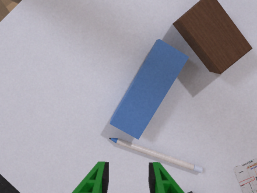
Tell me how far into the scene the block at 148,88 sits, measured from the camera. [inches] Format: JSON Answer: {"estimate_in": 12.0}
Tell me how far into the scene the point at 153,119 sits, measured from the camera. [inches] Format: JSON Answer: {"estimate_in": 13.3}
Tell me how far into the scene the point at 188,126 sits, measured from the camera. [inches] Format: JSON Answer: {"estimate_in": 13.4}
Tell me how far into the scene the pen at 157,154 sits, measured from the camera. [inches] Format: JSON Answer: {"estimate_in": 13.3}
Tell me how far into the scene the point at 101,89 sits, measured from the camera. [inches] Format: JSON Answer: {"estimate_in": 13.0}
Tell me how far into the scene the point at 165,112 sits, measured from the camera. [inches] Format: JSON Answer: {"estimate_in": 13.3}
